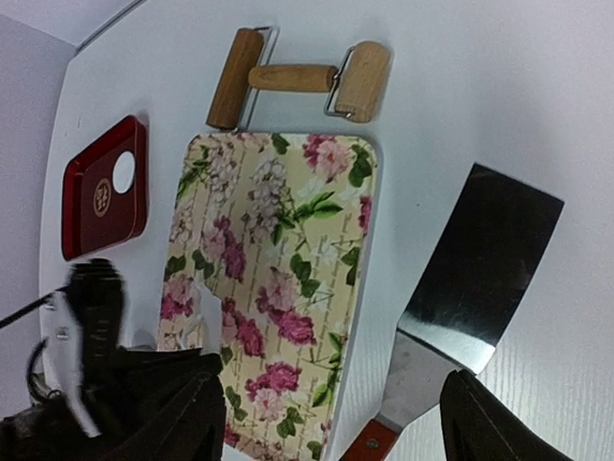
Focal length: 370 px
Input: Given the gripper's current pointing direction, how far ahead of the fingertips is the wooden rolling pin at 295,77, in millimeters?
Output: approximately 251 mm
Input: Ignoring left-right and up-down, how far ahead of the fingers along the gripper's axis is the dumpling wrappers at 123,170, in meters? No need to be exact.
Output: approximately 0.34 m
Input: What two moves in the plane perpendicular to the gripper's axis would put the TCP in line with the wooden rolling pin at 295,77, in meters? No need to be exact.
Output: left: 0.04 m, then up: 0.05 m
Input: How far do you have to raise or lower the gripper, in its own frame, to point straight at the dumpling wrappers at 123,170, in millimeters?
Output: down: 64 mm
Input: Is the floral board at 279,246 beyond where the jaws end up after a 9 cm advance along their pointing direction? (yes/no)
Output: yes
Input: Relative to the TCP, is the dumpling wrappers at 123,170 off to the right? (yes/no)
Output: no
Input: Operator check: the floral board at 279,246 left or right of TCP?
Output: left
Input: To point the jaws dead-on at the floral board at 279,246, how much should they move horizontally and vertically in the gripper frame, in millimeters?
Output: left: 49 mm, then down: 81 mm
